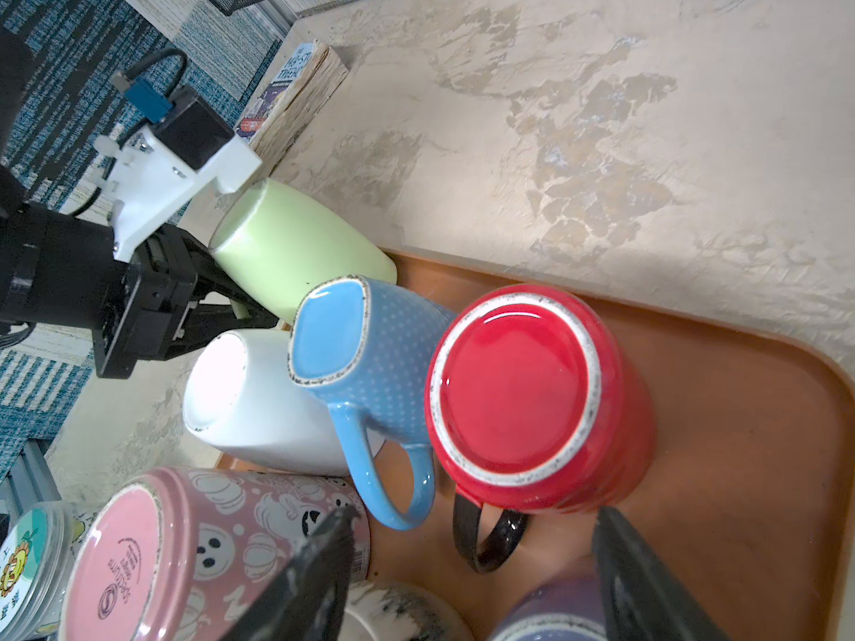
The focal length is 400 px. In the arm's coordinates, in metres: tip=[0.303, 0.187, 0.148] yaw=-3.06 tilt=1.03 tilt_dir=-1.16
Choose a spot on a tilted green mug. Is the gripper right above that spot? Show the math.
Tilted green mug: pixel (294, 248)
Where the gripper would land: (593, 531)
Offset right in the picture: about -0.143 m
Offset up in the picture: about 0.149 m
Picture right, in the arm's axes = (cos(yaw), sin(yaw)) = (cos(-3.06), sin(-3.06)) = (-0.997, -0.082)
Picture up, in the arm's axes = (-sin(yaw), cos(yaw)) = (0.082, -0.997)
Move = offset right * picture right + offset up * picture up = -0.143 * (-0.997, -0.082) + 0.149 * (0.082, -0.997) = (0.155, -0.137) m
New position = tip + move = (0.303, 0.187) + (0.155, -0.137) = (0.458, 0.050) m
Length of the move = sqrt(0.155^2 + (-0.137)^2) = 0.207 m
Lined up (within 0.02 m)? 0.207 >= 0.02, so no
